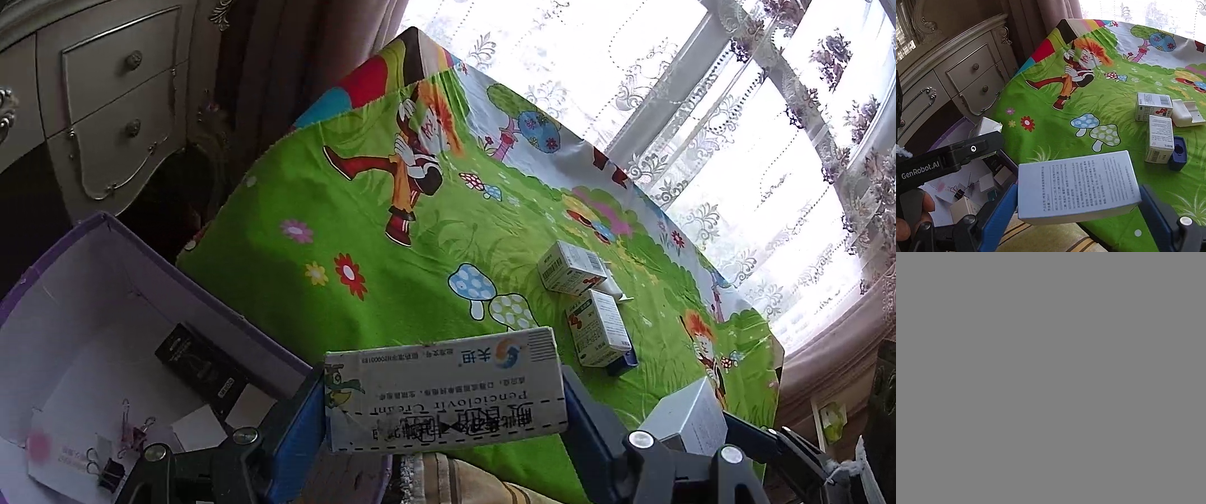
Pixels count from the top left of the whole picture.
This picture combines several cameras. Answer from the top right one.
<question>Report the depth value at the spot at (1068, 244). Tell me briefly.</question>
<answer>It's about 15.7 centimeters away.</answer>
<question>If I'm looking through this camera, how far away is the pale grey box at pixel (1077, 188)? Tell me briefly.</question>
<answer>The depth is 10.5 centimeters.</answer>
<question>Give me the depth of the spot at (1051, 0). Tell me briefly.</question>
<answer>Approximately 50.3 centimeters.</answer>
